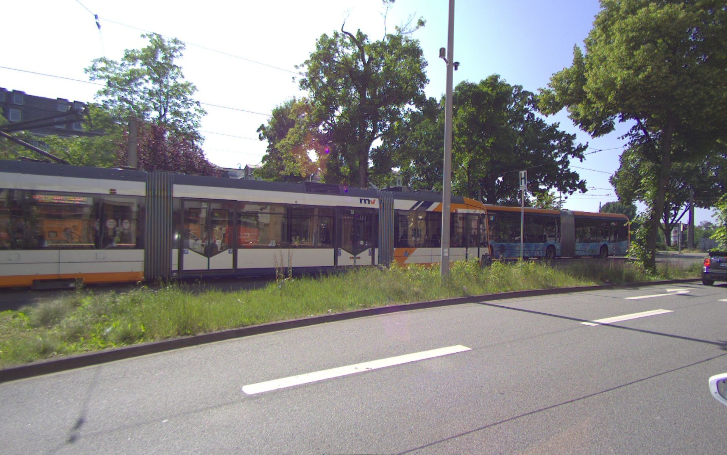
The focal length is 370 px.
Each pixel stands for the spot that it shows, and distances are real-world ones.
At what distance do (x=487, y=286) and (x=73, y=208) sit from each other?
1097cm

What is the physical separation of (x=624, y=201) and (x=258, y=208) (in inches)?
2163

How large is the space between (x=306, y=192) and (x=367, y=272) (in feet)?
15.8

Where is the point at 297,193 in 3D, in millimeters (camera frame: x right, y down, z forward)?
(-2377, -1224, 12794)

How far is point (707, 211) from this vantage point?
20.9 m

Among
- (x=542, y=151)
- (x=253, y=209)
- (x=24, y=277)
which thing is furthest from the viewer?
(x=542, y=151)

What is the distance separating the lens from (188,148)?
22417 mm

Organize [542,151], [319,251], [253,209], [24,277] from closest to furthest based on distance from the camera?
[24,277], [253,209], [319,251], [542,151]

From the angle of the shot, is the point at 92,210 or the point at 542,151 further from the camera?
the point at 542,151

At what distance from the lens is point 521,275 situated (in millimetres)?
11085

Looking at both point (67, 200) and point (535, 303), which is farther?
point (67, 200)

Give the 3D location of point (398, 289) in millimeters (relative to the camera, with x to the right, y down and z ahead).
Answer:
(738, 1312, 8661)

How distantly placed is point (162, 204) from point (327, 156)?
1388cm

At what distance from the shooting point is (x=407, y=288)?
8802 millimetres

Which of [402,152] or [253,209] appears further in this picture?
[402,152]

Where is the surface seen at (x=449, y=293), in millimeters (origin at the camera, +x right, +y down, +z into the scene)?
(1953, 1436, 8793)

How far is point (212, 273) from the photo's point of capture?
1268 cm

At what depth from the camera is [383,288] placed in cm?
855

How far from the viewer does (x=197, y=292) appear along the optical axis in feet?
26.2

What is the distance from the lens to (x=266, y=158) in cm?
4271

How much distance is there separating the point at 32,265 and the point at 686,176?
197 ft

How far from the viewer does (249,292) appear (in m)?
8.11

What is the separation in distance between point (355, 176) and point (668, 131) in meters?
17.8
